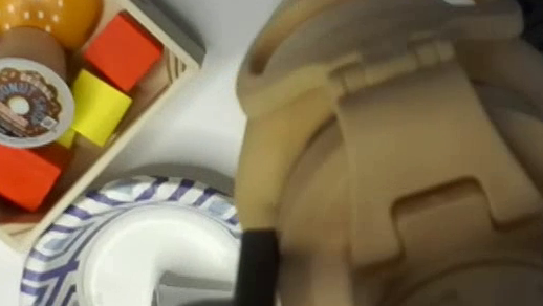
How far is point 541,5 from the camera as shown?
1267 mm

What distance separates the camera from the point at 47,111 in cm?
38.3

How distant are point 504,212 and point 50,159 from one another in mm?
313

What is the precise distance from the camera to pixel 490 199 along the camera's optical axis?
133 millimetres

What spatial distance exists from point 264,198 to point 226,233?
27.0 cm

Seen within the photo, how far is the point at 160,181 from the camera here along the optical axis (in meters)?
0.423

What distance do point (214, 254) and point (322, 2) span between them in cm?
28.3

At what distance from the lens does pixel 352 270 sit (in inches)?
5.43

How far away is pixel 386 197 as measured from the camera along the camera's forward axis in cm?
13.8

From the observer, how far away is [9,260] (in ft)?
1.492

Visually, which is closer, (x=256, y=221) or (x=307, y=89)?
(x=307, y=89)

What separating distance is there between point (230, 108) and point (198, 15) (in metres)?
0.055

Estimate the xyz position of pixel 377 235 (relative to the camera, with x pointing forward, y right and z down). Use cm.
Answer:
(13.7, 1.9, 1.5)

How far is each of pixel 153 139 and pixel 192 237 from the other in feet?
0.202

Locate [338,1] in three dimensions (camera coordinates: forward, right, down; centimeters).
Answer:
(19.3, 1.7, -3.8)

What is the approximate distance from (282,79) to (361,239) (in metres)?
0.045

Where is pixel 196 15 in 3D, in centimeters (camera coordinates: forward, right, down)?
(43.1, -4.1, -7.6)

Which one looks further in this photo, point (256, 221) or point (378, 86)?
point (256, 221)

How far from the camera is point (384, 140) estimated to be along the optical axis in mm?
141

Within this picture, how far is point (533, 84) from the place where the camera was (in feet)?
0.526
